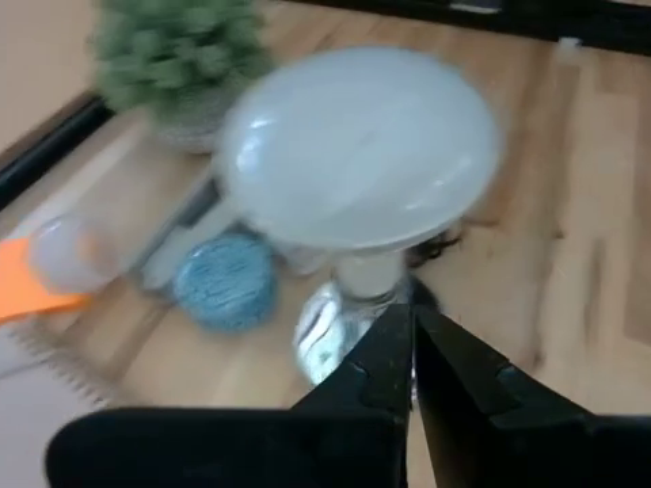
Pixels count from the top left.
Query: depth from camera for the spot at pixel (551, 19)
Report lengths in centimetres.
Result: around 47.2 cm
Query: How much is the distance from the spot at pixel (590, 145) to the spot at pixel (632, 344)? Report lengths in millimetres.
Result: around 191 mm
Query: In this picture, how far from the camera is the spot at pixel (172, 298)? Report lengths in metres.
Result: around 0.307 m
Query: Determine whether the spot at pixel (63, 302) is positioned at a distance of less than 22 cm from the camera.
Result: no
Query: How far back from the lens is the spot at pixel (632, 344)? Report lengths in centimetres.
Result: around 25.9 cm
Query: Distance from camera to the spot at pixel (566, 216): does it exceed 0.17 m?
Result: yes
